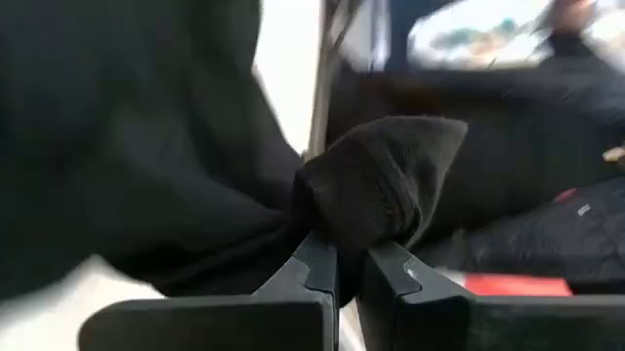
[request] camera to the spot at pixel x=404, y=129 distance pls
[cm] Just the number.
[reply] 10.3
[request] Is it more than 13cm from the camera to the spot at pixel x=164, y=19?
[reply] Yes
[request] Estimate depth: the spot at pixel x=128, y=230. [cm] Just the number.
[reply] 17.3
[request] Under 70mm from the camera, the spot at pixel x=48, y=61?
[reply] No
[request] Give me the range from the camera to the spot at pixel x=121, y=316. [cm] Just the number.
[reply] 3.5
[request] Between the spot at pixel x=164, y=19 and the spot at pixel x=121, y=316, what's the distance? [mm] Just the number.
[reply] 224
